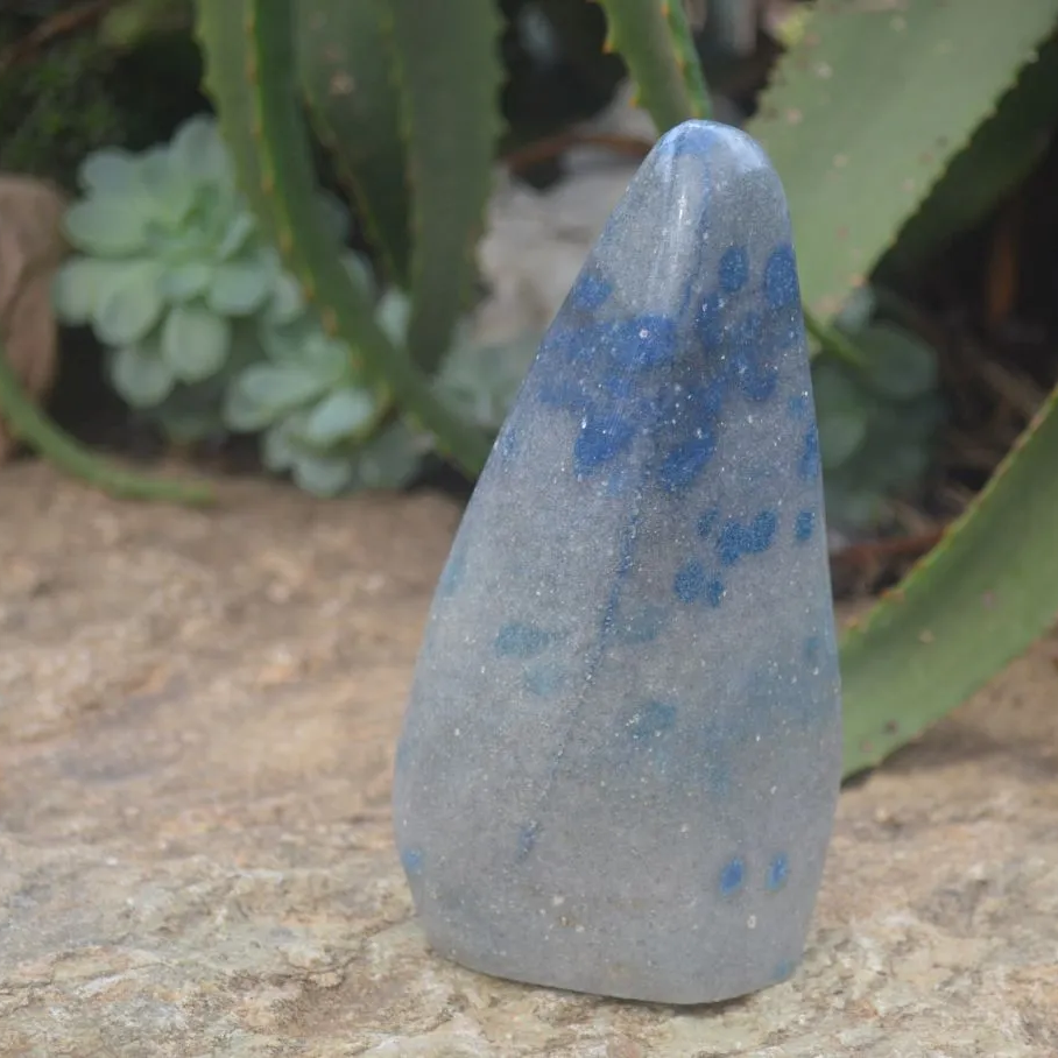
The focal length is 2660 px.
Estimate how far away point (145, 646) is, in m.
0.548
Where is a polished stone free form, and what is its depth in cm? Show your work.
Position in the image: (642, 623)
Edge pixels: (592, 987), (706, 127)
Size in the image = √((706 − 592)² + (987 − 127)²) = 868 px
Real size ≈ 13.5 cm
Depth = focal length × real size / size in the image = 2660 × 13.5 / 868 = 41.4 cm
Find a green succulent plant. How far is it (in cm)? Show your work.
Position in the image: (171, 275)
Edge pixels: (159, 145), (191, 438)
Size in the image = √((191 − 159)² + (438 − 145)²) = 295 px
Real size ≈ 7.0 cm
Depth = focal length × real size / size in the image = 2660 × 7.0 / 295 = 63.1 cm
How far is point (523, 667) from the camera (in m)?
0.414
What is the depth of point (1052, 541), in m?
0.506
